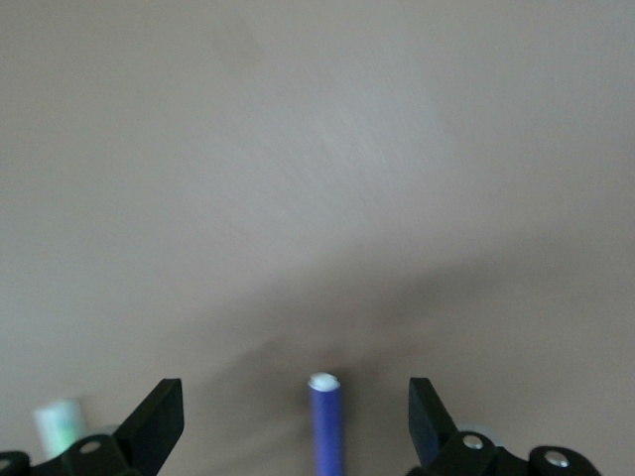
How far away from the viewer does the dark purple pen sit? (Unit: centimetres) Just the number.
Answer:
22.1
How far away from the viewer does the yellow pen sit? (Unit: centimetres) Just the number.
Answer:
yellow pen not visible
